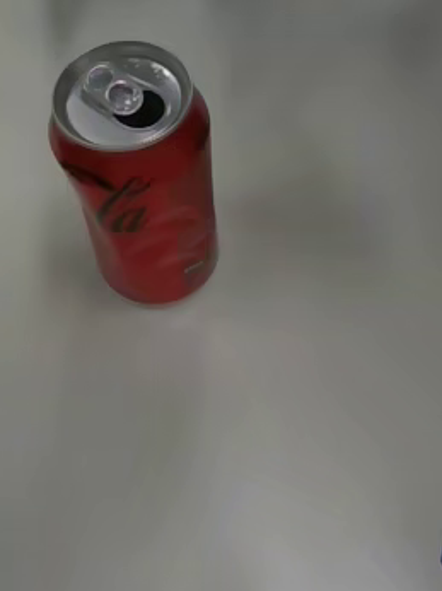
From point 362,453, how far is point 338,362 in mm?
45

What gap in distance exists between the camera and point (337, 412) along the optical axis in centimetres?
31.1

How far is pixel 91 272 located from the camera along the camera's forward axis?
0.353 meters

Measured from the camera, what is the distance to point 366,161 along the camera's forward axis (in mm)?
373

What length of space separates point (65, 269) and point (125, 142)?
13.2 centimetres

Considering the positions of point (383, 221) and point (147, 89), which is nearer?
point (147, 89)

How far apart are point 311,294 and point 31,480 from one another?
163 millimetres

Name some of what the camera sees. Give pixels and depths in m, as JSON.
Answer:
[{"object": "can", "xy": [133, 180], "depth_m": 0.252}]

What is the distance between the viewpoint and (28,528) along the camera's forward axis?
296 millimetres

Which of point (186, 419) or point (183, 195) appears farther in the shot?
point (186, 419)

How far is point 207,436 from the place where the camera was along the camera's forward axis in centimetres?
31.0

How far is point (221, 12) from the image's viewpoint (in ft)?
1.407

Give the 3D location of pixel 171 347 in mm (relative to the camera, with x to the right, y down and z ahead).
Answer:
(-25, 26, 332)

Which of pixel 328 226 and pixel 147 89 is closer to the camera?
pixel 147 89

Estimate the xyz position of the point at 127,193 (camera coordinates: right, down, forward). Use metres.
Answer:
(-0.036, -0.038, 0.258)

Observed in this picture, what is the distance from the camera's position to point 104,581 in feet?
0.930

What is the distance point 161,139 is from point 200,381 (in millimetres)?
127

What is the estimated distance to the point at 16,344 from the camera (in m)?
0.337
